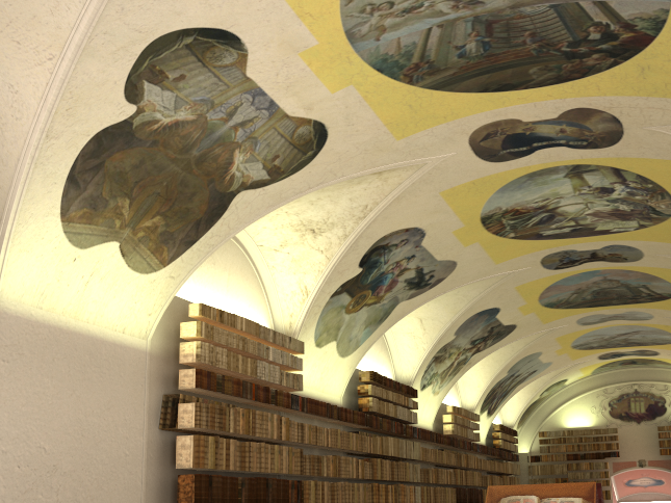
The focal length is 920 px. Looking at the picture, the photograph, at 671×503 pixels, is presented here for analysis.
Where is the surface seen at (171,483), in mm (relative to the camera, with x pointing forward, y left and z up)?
(13573, 2393, -3398)

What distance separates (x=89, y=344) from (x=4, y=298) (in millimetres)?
1622

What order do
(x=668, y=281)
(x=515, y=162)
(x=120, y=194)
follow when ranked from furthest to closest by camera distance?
(x=668, y=281) → (x=515, y=162) → (x=120, y=194)

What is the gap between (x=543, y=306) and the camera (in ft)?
85.3

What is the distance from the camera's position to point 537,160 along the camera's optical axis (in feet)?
51.4

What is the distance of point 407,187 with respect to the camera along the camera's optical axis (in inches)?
618

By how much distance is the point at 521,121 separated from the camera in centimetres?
1408

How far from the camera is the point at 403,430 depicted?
2268 cm

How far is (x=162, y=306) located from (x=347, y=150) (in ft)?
11.6

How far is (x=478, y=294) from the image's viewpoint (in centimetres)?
2298

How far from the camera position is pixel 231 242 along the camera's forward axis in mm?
16338

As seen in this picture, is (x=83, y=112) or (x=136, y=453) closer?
(x=83, y=112)

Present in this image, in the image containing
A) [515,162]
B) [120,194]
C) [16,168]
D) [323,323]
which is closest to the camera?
[16,168]

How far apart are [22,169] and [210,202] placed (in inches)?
127

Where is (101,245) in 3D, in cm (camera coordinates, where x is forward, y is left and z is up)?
(1181, 290, 6)

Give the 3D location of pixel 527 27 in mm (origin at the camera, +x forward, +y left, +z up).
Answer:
(11374, -2378, 2769)

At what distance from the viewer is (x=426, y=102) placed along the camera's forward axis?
13.1m

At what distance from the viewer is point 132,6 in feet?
31.3

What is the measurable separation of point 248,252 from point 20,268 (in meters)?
6.47

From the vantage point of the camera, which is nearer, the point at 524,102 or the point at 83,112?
the point at 83,112

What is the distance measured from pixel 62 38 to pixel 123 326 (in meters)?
4.45

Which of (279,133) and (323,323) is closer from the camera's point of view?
(279,133)

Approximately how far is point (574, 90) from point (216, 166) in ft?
16.8
